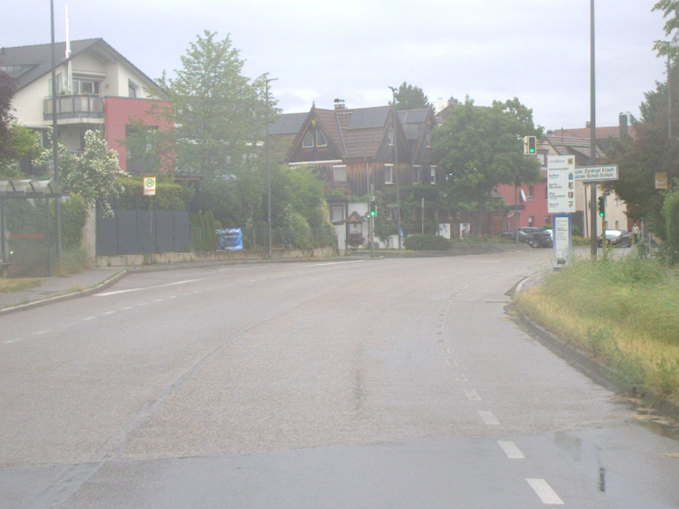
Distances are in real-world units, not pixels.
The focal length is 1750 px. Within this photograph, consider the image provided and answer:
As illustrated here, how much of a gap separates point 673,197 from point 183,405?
5147 cm

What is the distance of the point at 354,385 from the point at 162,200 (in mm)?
49805

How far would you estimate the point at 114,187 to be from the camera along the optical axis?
58799mm

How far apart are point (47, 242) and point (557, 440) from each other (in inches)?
1556

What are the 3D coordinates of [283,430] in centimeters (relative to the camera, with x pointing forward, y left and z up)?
(1350, 43, -135)

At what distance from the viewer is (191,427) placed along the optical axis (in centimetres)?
1341

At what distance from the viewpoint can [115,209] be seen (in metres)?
60.0

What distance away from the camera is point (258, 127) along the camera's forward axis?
79349 millimetres

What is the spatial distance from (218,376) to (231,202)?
60.5 meters

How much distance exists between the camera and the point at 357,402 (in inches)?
611

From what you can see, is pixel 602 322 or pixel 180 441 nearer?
pixel 180 441

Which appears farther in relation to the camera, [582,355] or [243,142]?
[243,142]

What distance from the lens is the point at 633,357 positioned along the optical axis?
702 inches

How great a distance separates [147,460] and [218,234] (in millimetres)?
63128

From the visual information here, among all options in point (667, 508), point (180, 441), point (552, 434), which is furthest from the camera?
point (552, 434)

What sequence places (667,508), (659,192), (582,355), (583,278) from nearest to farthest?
1. (667,508)
2. (582,355)
3. (583,278)
4. (659,192)

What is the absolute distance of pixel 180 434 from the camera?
12.9 meters

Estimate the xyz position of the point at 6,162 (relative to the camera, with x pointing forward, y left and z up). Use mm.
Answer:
(46921, 8948, 2459)

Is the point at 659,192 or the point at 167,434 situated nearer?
the point at 167,434

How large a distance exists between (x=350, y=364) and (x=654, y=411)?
224 inches

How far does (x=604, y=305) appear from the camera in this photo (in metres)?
25.7

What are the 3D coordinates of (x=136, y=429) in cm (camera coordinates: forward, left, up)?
(1332, 154, -133)

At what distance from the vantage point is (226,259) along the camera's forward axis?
68.5 metres
